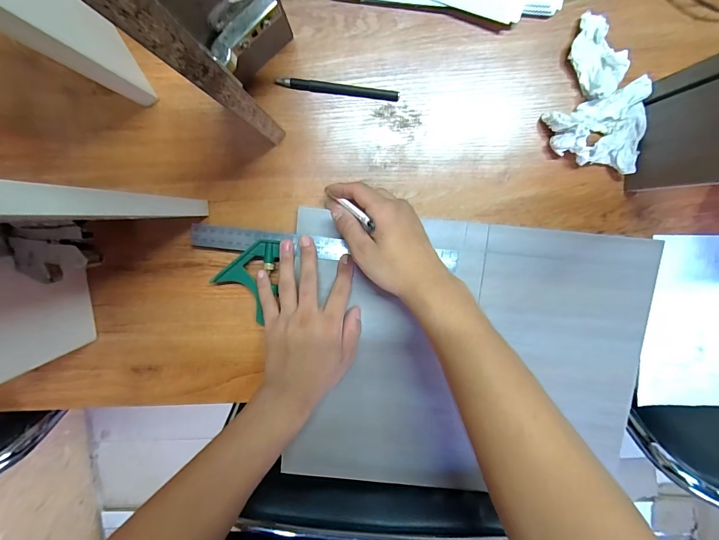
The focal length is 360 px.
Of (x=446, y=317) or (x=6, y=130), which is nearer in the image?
(x=446, y=317)

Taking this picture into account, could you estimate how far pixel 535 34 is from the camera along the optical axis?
0.394 meters

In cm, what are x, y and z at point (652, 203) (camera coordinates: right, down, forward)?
(33.8, -7.6, 41.6)

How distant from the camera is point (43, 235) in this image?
33.7 cm

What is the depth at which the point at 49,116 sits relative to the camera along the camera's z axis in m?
0.415

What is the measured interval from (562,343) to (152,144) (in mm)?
528

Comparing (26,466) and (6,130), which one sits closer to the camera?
(6,130)

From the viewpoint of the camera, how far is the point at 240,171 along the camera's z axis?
422mm

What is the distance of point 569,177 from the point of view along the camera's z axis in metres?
0.416

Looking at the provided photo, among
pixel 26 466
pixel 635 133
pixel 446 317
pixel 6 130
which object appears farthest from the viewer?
pixel 26 466

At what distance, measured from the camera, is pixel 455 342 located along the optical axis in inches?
11.85

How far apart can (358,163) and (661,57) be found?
1.145 feet

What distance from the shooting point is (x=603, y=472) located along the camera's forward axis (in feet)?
0.816

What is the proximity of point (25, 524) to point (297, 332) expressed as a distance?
3.998ft

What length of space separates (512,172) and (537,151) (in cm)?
3.5

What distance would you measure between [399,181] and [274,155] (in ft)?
0.490

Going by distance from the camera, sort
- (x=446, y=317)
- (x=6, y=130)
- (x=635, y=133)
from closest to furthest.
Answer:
(x=446, y=317)
(x=635, y=133)
(x=6, y=130)

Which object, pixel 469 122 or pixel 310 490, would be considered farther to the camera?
pixel 310 490

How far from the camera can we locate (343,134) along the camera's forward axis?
16.24 inches

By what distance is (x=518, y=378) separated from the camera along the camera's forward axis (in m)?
0.287

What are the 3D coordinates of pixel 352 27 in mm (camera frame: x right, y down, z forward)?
(-7, -267, 397)

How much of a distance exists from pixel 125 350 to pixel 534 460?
46.1 centimetres

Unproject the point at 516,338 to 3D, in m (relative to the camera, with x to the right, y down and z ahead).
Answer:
(0.185, 0.081, 0.424)
